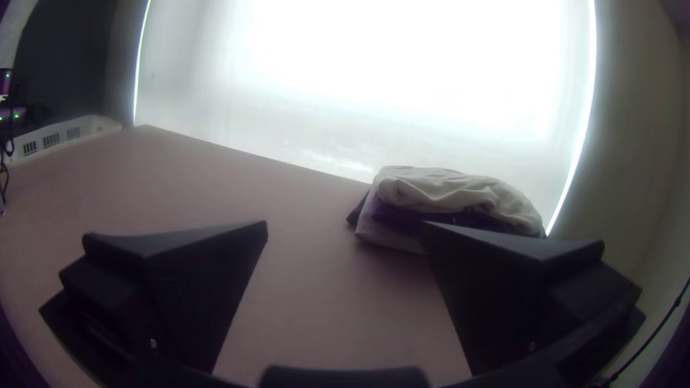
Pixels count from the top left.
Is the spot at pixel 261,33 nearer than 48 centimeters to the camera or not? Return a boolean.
False
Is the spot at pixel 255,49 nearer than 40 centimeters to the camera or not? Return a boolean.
False
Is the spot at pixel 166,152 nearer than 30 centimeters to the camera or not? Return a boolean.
False
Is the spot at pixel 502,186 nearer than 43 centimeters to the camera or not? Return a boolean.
True
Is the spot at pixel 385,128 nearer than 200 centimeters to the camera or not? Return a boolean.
True
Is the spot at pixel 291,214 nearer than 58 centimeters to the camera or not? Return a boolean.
True
